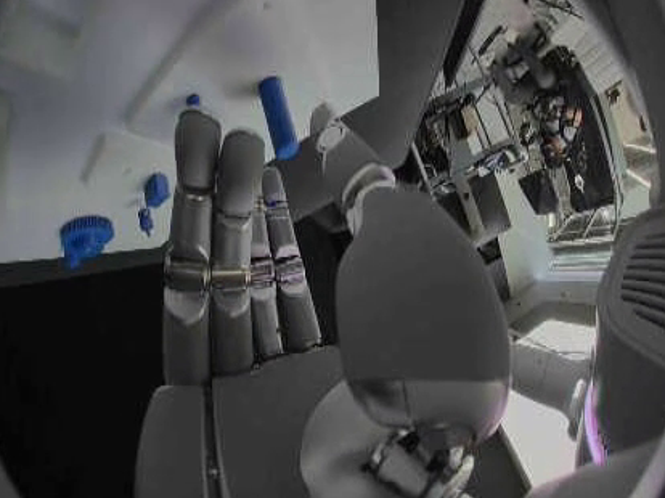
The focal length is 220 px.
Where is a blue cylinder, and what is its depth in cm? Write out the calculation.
Pixel: (277, 118)
Edge pixels: (267, 77), (290, 159)
Size in the image = sqrt((290 - 267)**2 + (159 - 77)**2) = 85 px
Actual size ~ 4.7 cm
Distance from the camera = focal length * actual size / size in the image = 220 * 4.7 / 85 = 12.2 cm
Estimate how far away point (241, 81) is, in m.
0.119
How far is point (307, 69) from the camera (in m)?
0.140
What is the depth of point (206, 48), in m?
0.087
